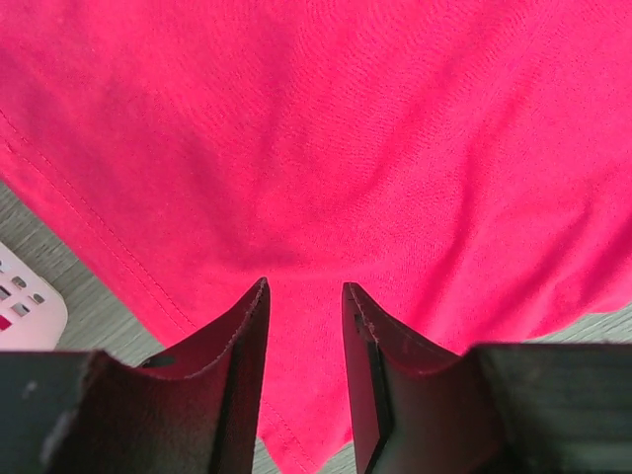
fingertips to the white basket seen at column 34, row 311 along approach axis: 0.009m.
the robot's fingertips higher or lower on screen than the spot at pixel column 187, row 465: Higher.
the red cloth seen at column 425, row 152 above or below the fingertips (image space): Above.
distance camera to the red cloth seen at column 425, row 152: 0.178m.
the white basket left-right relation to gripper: Left.
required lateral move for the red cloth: Right.
